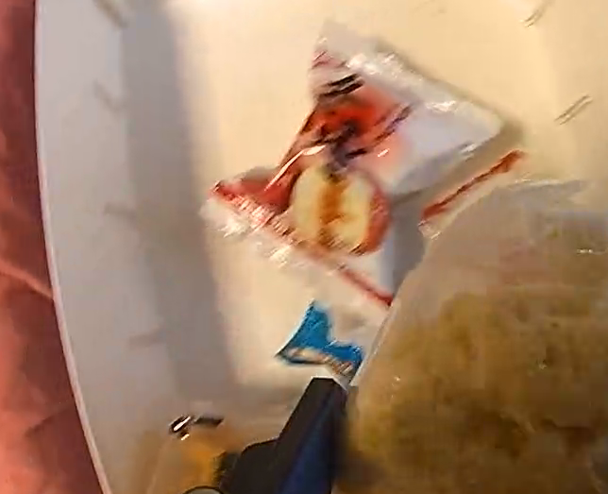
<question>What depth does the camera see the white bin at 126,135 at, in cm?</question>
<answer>It's roughly 28.1cm from the lens.</answer>
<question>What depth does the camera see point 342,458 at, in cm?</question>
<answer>It's roughly 9.8cm from the lens.</answer>
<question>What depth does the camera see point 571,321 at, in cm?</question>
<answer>It's roughly 8.0cm from the lens.</answer>
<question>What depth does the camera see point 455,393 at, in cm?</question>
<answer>It's roughly 8.6cm from the lens.</answer>
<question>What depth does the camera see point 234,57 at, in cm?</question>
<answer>It's roughly 28.3cm from the lens.</answer>
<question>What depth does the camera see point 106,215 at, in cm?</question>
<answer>It's roughly 26.8cm from the lens.</answer>
